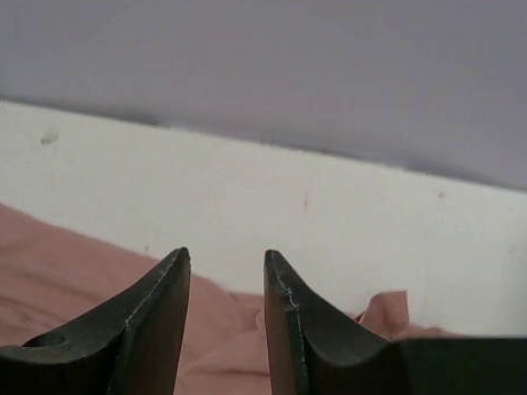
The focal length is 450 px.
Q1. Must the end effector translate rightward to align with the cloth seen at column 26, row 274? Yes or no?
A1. No.

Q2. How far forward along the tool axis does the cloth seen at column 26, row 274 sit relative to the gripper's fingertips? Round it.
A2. 17 centimetres.

